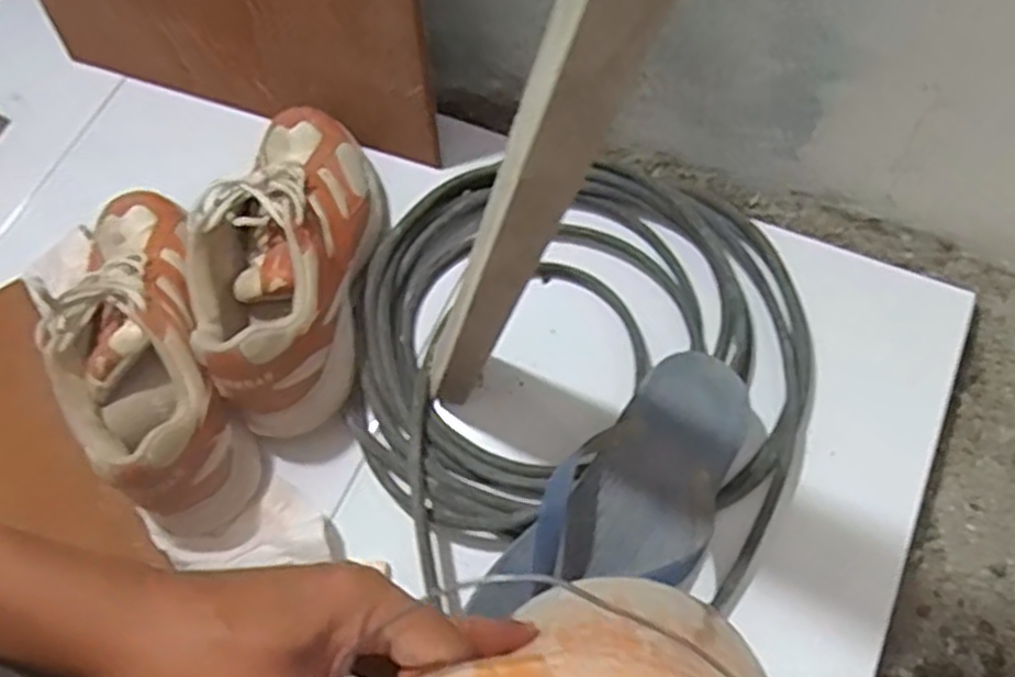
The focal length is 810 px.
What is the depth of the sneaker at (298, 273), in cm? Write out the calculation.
Edges: (320, 109), (251, 429)
Physical span parallel to the image plane: about 25.3 cm
Span in the image = sqrt((320 - 251)^2 + (429 - 109)^2) = 327 px
Depth = focal length * physical span / span in the image = 810 * 25.3 / 327 = 62.7 cm
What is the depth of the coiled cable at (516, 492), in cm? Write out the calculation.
Edges: (345, 411), (812, 408)
Physical span parallel to the image plane: about 36.4 cm
Span in the image = sqrt((812 - 345)^2 + (411 - 408)^2) = 467 px
Depth = focal length * physical span / span in the image = 810 * 36.4 / 467 = 63.1 cm
